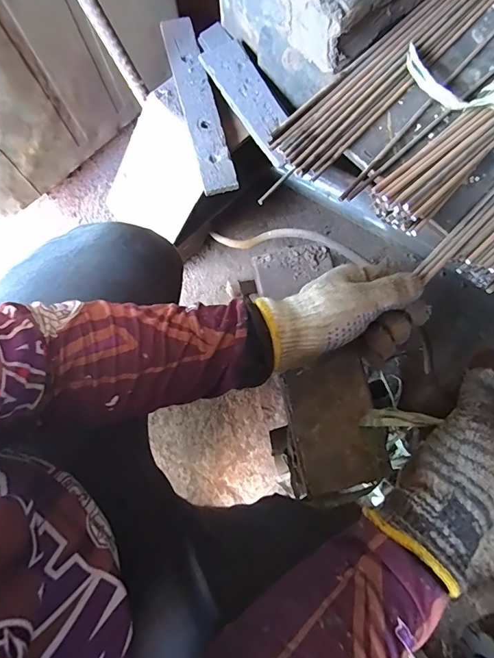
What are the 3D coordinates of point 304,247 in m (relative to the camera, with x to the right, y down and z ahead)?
(0.072, -0.103, 0.500)

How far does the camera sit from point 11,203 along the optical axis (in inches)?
29.32

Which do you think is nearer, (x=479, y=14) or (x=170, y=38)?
(x=479, y=14)

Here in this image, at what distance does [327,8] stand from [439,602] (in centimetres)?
50.4

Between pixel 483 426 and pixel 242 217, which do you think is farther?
pixel 242 217

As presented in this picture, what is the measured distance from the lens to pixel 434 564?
291 mm

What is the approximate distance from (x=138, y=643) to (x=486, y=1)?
29.33 inches

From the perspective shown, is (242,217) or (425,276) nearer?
(425,276)

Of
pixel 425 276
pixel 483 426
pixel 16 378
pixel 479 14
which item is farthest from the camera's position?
pixel 479 14

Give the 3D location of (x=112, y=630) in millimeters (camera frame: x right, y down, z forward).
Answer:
(-86, 193, 296)

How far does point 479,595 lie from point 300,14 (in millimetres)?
885

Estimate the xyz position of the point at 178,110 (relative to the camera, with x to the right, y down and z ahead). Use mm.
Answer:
(-101, -325, 587)

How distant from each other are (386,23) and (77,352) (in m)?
0.471

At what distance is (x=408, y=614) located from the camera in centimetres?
29.2

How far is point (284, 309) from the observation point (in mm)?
351

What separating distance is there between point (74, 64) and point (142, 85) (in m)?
0.163

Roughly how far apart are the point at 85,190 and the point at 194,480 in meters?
0.598

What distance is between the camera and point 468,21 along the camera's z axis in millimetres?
433

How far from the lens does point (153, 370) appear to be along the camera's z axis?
0.334 metres

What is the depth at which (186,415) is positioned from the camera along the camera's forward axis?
2.526ft

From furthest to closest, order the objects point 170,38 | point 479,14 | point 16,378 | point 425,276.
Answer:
point 170,38 > point 479,14 > point 425,276 > point 16,378

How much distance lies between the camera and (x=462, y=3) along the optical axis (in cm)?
43.3

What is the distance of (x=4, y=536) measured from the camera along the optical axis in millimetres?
246
